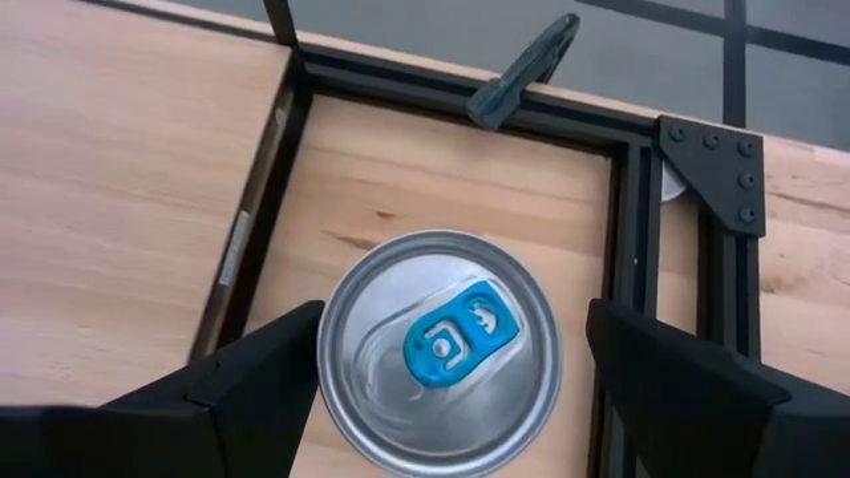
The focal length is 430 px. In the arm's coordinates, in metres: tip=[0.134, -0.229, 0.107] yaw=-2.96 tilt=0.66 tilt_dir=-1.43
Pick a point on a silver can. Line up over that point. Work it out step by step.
Silver can: pixel (438, 352)
Where the gripper would land: (463, 313)
Gap right in the picture ≈ -0.007 m
Gap up in the picture ≈ -0.010 m
Picture right, in the arm's axes = (cos(yaw), sin(yaw)) = (cos(-2.96), sin(-2.96)) = (-0.984, -0.181)
Picture up, in the arm's axes = (-sin(yaw), cos(yaw)) = (0.181, -0.984)
Move = gap right · picture right + gap up · picture up = -0.007 · (-0.984, -0.181) + (-0.010) · (0.181, -0.984) = (0.005, 0.011) m
Target = tip + move = (0.134, -0.229) + (0.005, 0.011) = (0.139, -0.218) m
Length of the move = √(0.005² + 0.011²) = 0.012 m
Lined up before moving (within 0.02 m)? 0.012 < 0.02, so yes
